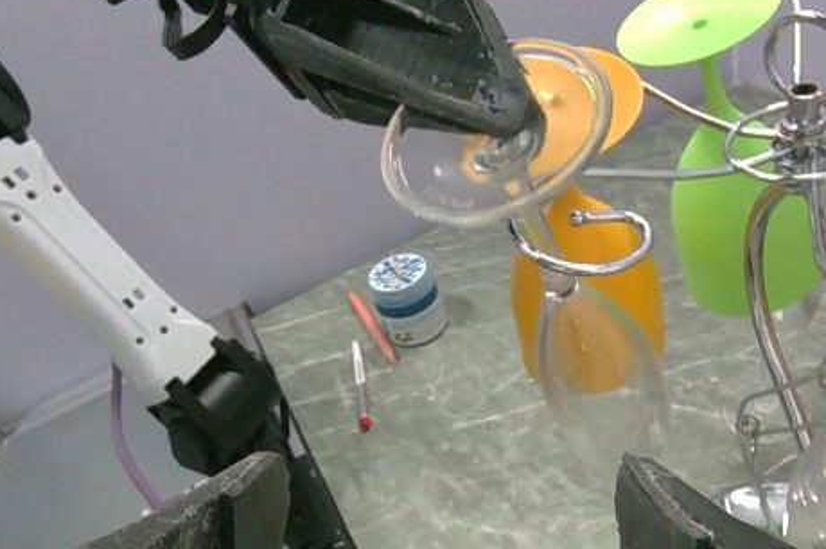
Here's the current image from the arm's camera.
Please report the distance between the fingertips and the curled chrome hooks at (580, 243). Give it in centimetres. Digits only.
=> 14
